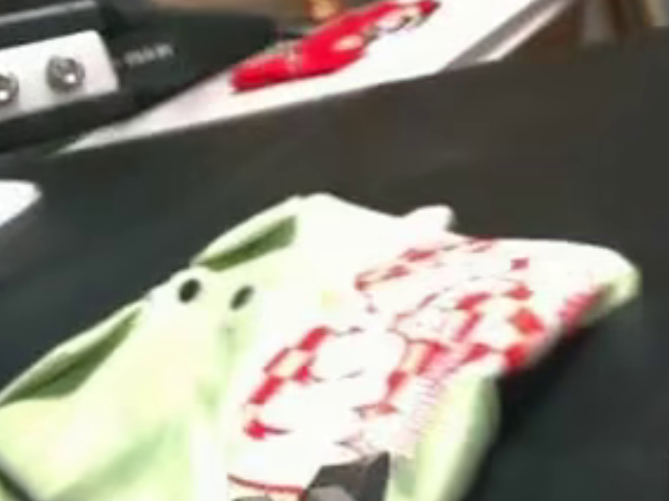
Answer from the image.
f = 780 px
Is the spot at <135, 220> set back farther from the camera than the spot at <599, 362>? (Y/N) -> Y.
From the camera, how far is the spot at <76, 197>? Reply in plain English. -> In this image, the depth of the spot at <76, 197> is roughly 98.8 cm.
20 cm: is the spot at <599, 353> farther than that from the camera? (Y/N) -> Y.
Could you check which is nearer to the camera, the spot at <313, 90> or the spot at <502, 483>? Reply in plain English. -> Checking the spot at <313, 90> against the spot at <502, 483>, the one with less depth is the spot at <502, 483>.
